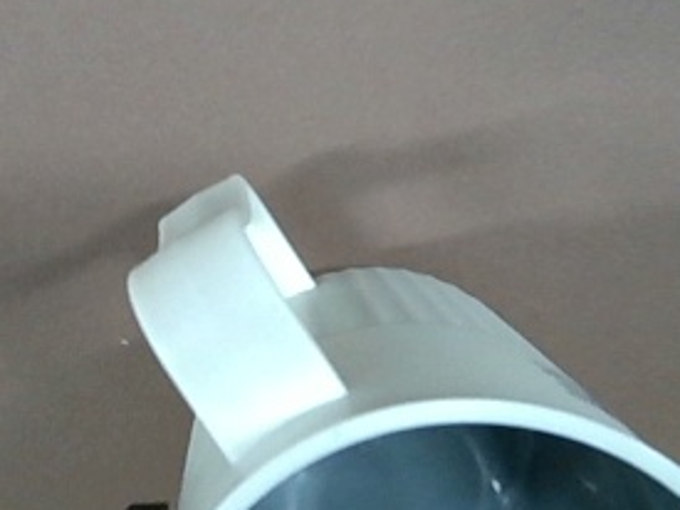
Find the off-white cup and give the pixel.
(436, 402)

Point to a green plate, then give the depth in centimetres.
No green plate visible.

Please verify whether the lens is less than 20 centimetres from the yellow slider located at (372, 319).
Not found.

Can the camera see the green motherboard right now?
No.

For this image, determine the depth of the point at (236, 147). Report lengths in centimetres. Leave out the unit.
21.3

